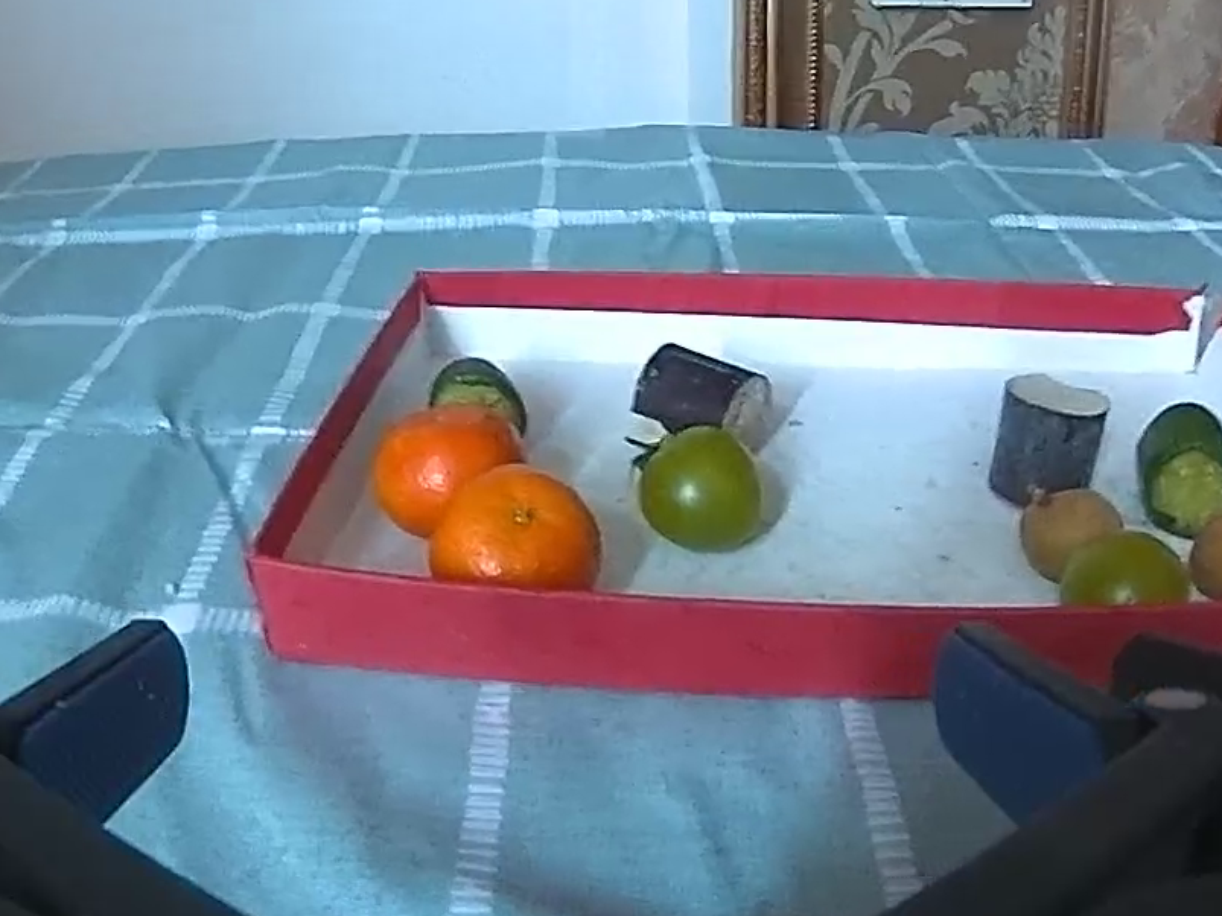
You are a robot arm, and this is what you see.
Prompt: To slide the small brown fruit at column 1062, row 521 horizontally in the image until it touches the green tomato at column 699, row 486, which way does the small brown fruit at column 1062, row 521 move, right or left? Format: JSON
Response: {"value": "left"}

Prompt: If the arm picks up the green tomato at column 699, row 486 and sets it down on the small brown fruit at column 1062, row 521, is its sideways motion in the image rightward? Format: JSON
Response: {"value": "yes"}

